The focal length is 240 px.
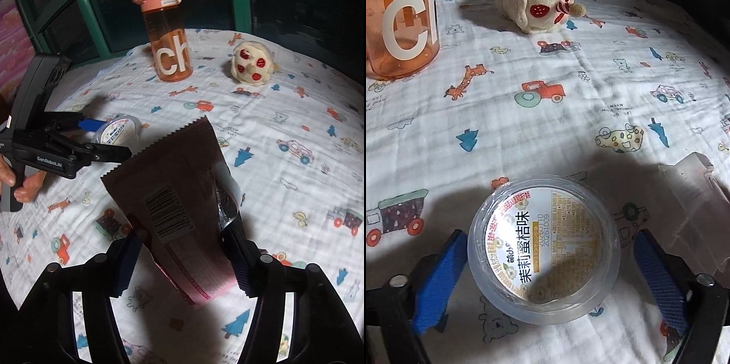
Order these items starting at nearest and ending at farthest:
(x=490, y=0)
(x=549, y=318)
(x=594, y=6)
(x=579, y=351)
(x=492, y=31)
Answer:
(x=549, y=318) → (x=579, y=351) → (x=492, y=31) → (x=490, y=0) → (x=594, y=6)

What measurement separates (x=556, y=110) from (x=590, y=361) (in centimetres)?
17.7

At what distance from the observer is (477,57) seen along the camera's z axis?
7.99 inches

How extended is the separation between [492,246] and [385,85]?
0.586 feet

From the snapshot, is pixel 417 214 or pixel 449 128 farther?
pixel 449 128

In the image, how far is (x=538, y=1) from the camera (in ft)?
0.64

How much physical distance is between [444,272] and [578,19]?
0.34 metres

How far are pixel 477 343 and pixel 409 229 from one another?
7.4cm

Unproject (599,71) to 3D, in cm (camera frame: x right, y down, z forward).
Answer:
(5.3, -11.3, 22.6)

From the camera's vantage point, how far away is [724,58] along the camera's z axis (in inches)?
15.30

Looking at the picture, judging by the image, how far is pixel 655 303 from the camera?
0.417ft

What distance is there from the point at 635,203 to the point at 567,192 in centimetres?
6.8

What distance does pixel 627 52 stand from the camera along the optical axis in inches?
10.38

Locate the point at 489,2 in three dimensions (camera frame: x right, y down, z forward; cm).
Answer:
(-8.6, -25.8, 27.0)

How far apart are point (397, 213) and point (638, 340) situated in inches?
6.42

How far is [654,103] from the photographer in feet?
0.72

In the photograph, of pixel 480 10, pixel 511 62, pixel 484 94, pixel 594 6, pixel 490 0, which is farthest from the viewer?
pixel 594 6

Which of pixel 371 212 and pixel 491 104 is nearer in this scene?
pixel 371 212

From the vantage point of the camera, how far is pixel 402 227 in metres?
0.12

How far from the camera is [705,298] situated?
6.3 centimetres

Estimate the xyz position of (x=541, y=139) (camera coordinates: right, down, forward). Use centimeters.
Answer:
(-0.5, -3.0, 16.9)

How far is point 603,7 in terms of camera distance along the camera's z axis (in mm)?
343
